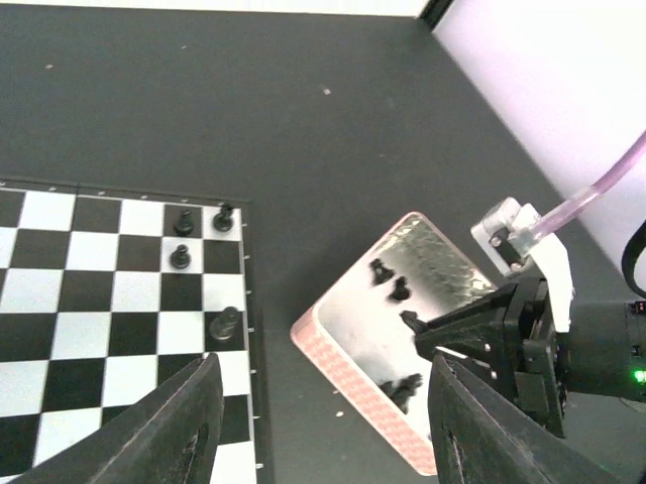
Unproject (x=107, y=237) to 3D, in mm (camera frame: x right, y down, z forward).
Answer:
(-165, -5, 300)

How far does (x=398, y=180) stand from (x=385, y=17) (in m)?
0.360

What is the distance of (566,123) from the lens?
633mm

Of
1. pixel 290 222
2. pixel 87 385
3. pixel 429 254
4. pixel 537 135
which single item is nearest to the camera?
pixel 87 385

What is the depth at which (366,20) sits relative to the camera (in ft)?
2.092

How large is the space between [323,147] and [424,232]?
0.503 ft

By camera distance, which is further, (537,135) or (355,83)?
(537,135)

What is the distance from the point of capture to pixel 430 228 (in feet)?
1.301

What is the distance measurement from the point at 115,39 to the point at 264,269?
0.297m

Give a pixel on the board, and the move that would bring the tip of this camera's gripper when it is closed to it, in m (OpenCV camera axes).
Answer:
[102,304], offset (-0.157, 0.009, 0.181)

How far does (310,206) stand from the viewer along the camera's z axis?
41.0 cm

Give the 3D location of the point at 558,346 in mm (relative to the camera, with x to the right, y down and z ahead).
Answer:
(139, 60, 233)

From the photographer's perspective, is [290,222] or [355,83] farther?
[355,83]

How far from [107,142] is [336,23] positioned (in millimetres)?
406

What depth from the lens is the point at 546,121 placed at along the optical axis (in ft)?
2.153

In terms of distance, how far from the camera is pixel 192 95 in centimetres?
41.8

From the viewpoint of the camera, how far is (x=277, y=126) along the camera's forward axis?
44.6 centimetres

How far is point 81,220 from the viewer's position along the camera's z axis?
298 mm
